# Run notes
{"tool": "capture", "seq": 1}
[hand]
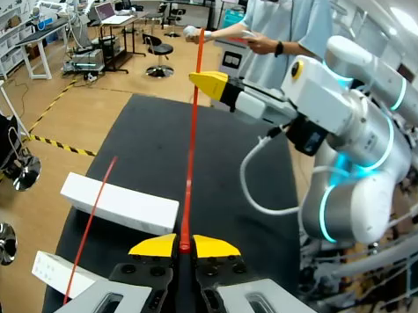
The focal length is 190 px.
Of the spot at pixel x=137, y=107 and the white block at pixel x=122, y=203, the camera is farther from the spot at pixel x=137, y=107.
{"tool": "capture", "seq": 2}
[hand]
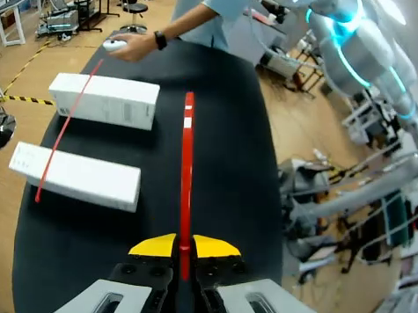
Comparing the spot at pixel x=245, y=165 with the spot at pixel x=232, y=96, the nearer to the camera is the spot at pixel x=245, y=165.
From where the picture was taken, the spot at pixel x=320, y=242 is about 101.6 centimeters away.
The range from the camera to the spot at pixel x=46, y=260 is 23.7 centimeters.
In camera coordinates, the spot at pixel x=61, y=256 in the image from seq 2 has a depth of 26.1 centimeters.
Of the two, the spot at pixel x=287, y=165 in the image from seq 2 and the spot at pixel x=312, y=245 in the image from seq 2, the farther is the spot at pixel x=287, y=165 in the image from seq 2.
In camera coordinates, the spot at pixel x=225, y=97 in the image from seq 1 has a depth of 20.5 centimeters.
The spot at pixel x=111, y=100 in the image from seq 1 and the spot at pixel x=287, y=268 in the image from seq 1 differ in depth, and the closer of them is the spot at pixel x=287, y=268 in the image from seq 1.
